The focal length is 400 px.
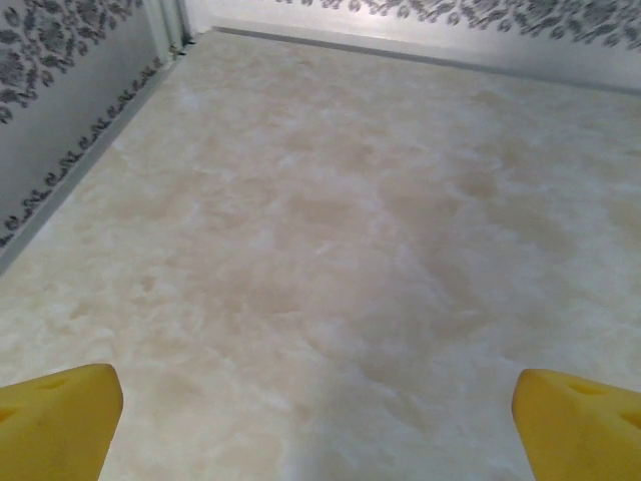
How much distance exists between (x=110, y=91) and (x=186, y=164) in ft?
0.60

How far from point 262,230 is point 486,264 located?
0.18 m

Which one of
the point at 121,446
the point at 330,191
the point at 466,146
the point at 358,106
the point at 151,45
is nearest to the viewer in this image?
the point at 121,446

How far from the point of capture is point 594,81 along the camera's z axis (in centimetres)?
47.5

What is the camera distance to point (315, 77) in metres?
0.46

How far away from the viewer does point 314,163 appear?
37.3 cm

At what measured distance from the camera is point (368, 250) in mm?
315

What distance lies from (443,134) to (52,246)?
37.1cm

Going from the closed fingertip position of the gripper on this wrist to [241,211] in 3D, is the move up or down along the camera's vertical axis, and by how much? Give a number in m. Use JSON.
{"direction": "up", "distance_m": 0.061}

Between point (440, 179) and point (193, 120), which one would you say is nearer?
point (440, 179)

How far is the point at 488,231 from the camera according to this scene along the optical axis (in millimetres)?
330

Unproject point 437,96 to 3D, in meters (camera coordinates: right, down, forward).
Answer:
(0.139, -0.166, 0.443)

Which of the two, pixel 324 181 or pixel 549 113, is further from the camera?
pixel 549 113

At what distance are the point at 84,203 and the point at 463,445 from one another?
1.120 feet

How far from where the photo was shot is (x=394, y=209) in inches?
13.42

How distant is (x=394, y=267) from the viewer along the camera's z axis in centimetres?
30.6

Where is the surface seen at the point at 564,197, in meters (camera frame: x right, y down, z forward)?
(0.228, -0.042, 0.355)

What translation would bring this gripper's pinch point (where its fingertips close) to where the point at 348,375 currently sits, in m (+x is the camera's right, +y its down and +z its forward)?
(0.021, 0.051, 0.162)

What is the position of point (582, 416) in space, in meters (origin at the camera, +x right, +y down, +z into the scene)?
(0.050, 0.032, 0.072)

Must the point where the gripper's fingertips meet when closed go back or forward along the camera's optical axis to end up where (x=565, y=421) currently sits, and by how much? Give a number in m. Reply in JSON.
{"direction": "back", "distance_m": 0.017}

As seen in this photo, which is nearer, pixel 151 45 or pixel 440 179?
pixel 440 179

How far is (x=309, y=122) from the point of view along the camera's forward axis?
0.41 meters

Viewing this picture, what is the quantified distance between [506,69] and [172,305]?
0.48m

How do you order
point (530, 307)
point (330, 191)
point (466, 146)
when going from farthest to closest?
point (466, 146)
point (330, 191)
point (530, 307)

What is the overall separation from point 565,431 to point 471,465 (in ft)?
0.59

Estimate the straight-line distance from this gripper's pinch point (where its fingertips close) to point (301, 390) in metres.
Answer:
0.17

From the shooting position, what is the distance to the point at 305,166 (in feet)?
1.22
